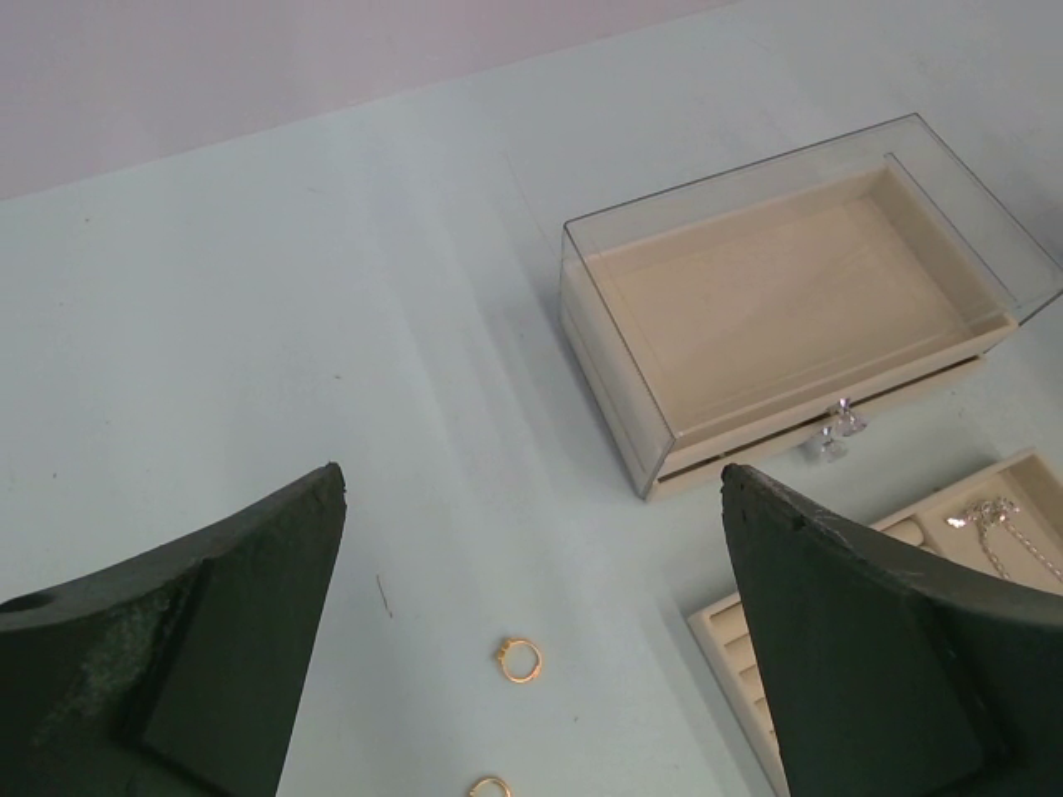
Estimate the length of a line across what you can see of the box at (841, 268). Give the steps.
Real size: about 24.9 cm
Opposite edges: (585, 372), (1001, 204)
Size in pixels = sqrt((1001 - 585)^2 + (372 - 204)^2) = 449 px
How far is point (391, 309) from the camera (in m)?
0.445
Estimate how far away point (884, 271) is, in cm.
40.9
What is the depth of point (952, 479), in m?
0.398
